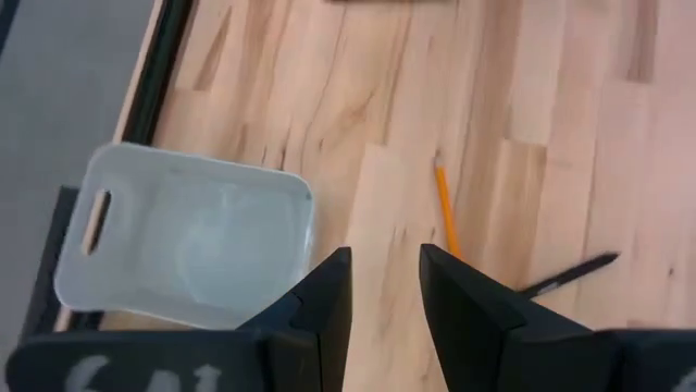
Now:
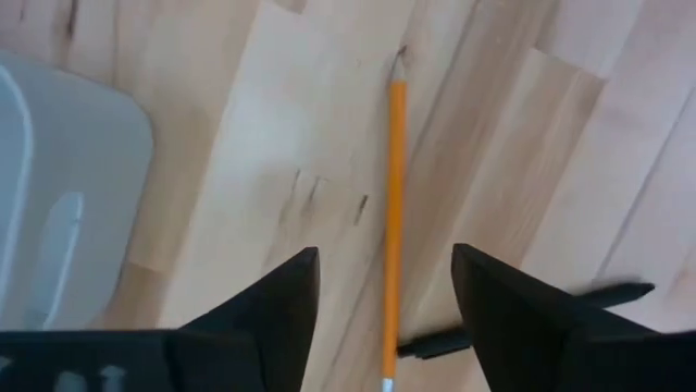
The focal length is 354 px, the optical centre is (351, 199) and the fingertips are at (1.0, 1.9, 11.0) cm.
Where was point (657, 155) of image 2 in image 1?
[591, 178]
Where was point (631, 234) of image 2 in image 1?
[594, 224]
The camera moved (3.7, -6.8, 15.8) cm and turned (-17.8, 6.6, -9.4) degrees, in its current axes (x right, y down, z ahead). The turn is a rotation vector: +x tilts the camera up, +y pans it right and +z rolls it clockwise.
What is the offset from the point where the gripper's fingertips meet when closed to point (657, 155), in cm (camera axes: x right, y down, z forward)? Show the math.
Same point in image 1: (591, 178)
Lens distortion: small
Without the rotation = (591, 178) rotated by (17.8, -6.6, 9.4) degrees = (555, 105)
Disparity in x = 555 - 657 = -102 px
Pixels from centre = 555 - 351 = 204 px
Depth = (focal length * move right - pixels from centre * move ahead) / disparity = (354 * 3.7 - 204 * 15.8) / (-102) = (1309.8 - 3223.2) / (-102) = -1913.4 / (-102) = 18.8 cm
Right of the camera ≈ 16.5 cm
Down from the camera ≈ -2.4 cm
From the fingertips = (right, down, depth) - fingertips = (16.5, -2.4, 18.8) - (1.0, 1.9, 11.0) = (15.5, -4.3, 7.8) cm
Between the fingers? no
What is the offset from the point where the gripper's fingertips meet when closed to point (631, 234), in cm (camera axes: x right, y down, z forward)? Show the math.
Same point in image 1: (594, 224)
Lens distortion: small
Without the rotation = (594, 224) rotated by (17.8, -6.6, 9.4) degrees = (542, 149)
Disparity in x = 542 - 631 = -89 px
Pixels from centre = 542 - 351 = 191 px
Depth = (focal length * move right - pixels from centre * move ahead) / disparity = (354 * 3.7 - 191 * 15.8) / (-89) = (1309.8 - 3017.8) / (-89) = -1708 / (-89) = 19.2 cm
Right of the camera ≈ 15.4 cm
Down from the camera ≈ 1.9 cm
From the fingertips = (right, down, depth) - fingertips = (15.4, 1.9, 19.2) - (1.0, 1.9, 11.0) = (14.4, 0.0, 8.2) cm
Between the fingers? no
